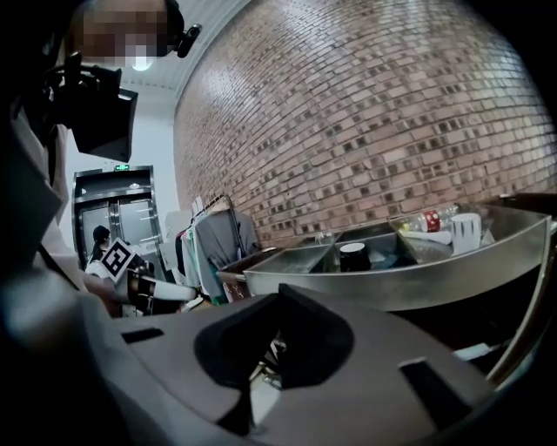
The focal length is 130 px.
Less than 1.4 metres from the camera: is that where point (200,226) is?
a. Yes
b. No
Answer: a. Yes
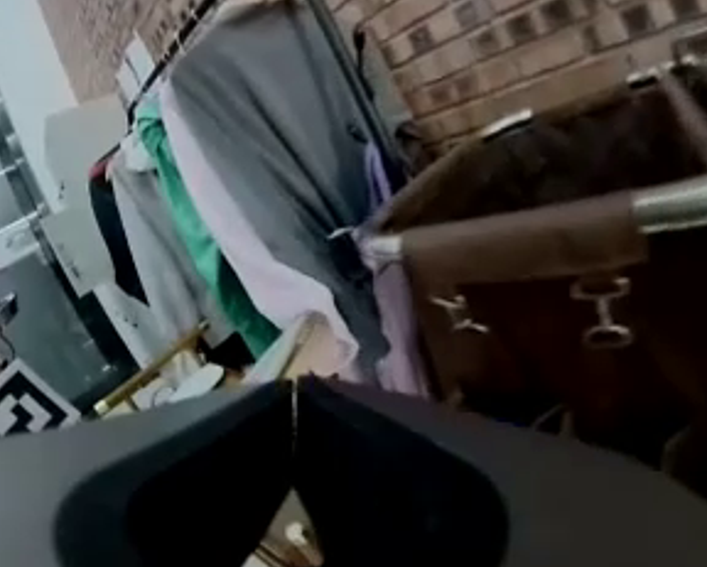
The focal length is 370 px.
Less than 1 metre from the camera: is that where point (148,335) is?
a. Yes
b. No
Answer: b. No
